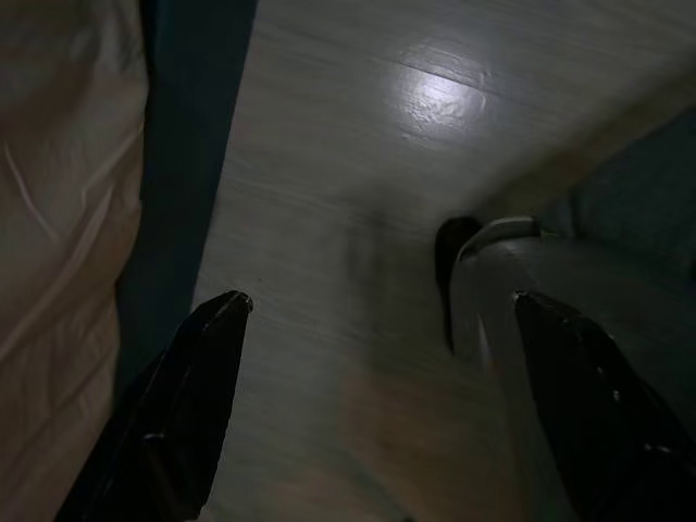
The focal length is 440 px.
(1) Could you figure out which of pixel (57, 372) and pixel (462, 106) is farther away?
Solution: Pixel (462, 106)
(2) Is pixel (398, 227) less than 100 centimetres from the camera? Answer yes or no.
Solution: Yes
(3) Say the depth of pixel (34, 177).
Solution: Roughly 28.2 centimetres
